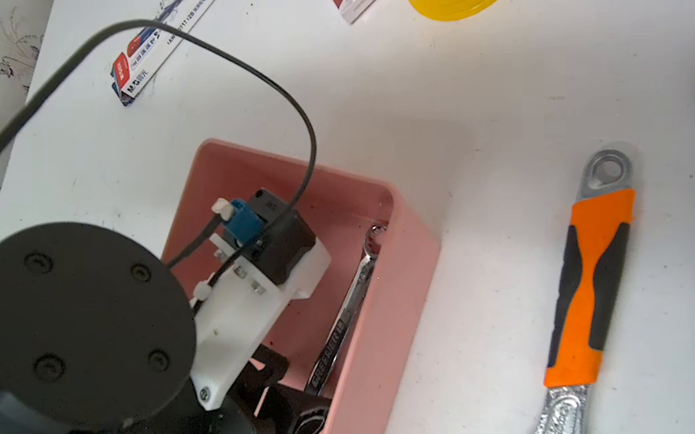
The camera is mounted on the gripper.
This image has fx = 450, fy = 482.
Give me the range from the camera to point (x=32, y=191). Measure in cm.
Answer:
57.8 centimetres.
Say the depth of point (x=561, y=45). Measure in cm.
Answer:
27.7 centimetres.
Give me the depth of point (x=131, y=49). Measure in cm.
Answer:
51.4 centimetres.
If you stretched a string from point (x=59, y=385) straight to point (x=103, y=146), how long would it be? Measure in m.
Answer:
0.462 metres.
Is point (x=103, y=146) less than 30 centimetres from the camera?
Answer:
No.
